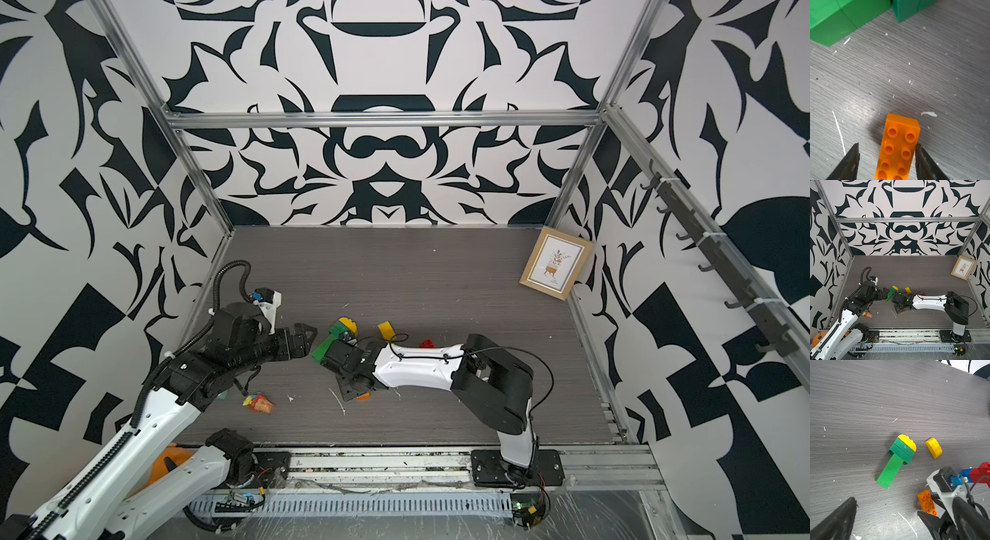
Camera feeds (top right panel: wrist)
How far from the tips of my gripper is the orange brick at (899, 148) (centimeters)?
1.8 cm
